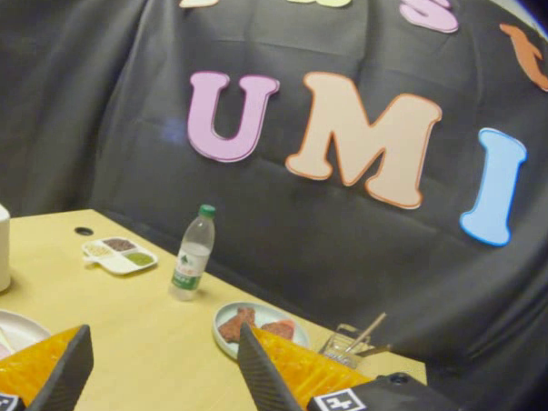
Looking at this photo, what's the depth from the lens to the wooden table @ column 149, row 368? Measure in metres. 0.350 metres
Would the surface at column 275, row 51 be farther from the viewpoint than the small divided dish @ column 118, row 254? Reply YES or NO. YES
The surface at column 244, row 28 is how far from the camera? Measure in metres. 0.769 metres
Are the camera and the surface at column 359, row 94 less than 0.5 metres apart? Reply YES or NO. NO
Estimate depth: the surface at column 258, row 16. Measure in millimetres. 753 millimetres
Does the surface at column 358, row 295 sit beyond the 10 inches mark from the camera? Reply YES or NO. YES
